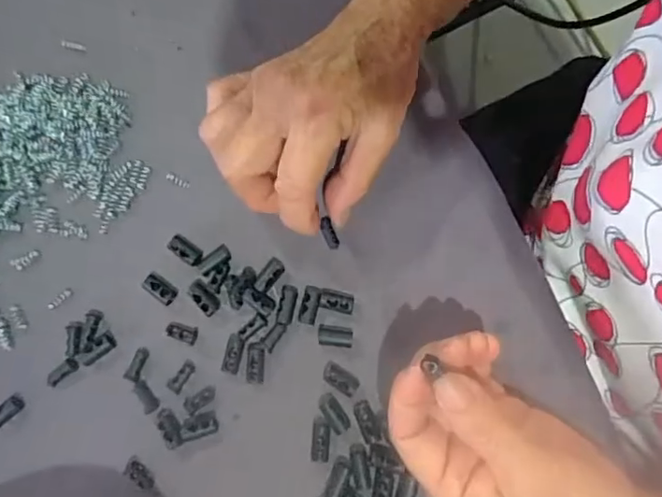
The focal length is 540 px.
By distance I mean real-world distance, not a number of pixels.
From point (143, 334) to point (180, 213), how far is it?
0.231 ft

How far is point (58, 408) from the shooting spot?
290mm

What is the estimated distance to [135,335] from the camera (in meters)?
0.30

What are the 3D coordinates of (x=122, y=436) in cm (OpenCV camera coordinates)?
(-11.0, 10.0, 28.9)

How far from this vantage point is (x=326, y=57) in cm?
25.1

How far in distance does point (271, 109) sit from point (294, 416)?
0.522ft

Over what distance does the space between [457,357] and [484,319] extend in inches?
2.24

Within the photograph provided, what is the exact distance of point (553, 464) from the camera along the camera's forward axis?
229 mm

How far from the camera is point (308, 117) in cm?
23.8

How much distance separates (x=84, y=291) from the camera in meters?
0.30

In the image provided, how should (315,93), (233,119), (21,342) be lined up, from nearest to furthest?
(315,93), (233,119), (21,342)

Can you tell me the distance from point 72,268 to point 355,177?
16.6 centimetres

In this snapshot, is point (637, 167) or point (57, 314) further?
point (57, 314)

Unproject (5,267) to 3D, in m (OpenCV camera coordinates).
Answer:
(-0.181, 0.011, 0.303)

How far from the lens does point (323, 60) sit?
0.25 m

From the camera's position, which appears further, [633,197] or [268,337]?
[268,337]

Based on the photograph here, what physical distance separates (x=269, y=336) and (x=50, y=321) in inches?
4.74

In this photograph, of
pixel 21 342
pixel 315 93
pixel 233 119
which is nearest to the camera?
pixel 315 93

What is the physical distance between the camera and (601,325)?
30.8 centimetres

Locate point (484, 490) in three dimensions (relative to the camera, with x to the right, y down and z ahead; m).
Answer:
(0.067, 0.106, 0.239)

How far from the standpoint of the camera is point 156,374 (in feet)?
0.96

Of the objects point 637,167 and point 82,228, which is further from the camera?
point 82,228

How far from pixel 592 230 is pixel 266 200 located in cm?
17.2
